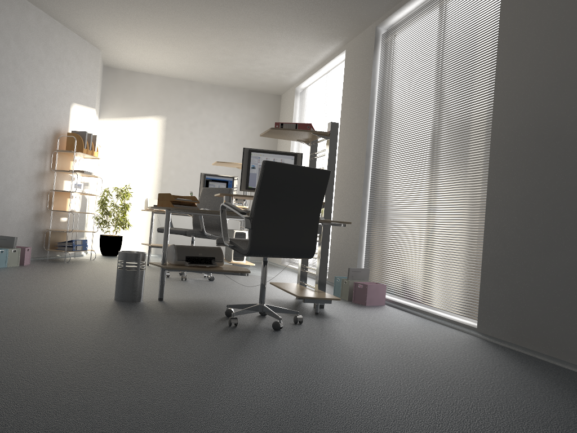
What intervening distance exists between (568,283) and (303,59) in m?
5.03

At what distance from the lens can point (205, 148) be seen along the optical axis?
8.52 meters

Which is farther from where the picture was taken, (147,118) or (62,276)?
(147,118)

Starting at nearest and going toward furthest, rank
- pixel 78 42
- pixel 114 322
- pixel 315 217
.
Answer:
pixel 114 322, pixel 315 217, pixel 78 42

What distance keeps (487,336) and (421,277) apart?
1.03 m

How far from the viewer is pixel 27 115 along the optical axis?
5.85 metres

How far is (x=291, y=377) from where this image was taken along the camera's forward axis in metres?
2.19

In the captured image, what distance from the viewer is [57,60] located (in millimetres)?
6312

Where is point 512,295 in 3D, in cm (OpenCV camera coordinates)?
(145, 51, 323)

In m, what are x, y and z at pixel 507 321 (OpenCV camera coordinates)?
(1.43, 0.68, 3.26)

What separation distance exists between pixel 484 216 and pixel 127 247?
20.0 ft

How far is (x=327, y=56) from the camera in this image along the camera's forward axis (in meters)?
6.72

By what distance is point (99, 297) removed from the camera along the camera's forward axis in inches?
150

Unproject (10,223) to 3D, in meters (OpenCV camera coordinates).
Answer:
(-3.18, 0.08, 5.71)

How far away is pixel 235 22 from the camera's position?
19.2 feet

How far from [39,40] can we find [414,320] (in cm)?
532

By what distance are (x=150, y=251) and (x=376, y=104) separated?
135 inches

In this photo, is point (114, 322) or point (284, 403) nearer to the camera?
point (284, 403)

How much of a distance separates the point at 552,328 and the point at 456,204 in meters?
1.32

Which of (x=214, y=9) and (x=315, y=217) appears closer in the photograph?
(x=315, y=217)

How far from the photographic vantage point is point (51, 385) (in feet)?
6.07

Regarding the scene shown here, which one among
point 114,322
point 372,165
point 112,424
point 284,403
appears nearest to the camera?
point 112,424

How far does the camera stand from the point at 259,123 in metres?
8.81
